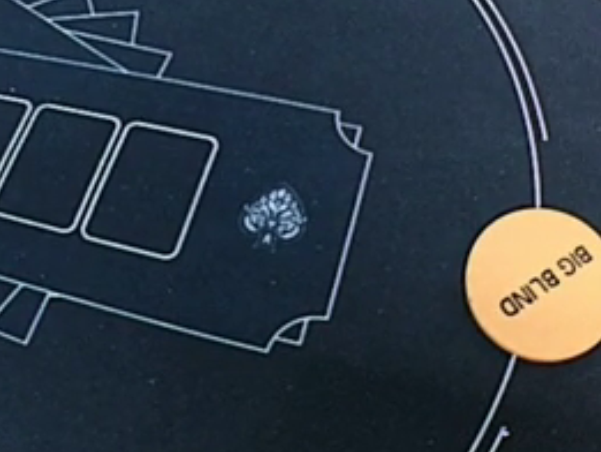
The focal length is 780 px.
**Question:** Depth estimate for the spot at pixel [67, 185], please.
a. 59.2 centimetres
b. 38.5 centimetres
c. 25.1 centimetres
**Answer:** c.

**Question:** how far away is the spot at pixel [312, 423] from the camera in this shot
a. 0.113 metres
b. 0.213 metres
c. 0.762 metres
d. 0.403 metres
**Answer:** b.

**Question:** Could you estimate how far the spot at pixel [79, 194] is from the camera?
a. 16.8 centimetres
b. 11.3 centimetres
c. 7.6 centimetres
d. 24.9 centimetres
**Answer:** d.

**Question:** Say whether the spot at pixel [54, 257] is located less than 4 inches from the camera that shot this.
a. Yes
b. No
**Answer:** b.

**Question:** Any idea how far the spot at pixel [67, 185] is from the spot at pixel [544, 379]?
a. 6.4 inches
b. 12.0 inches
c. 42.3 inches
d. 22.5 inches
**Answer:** a.

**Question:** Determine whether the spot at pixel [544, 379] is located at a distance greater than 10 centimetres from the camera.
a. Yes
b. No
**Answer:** a.

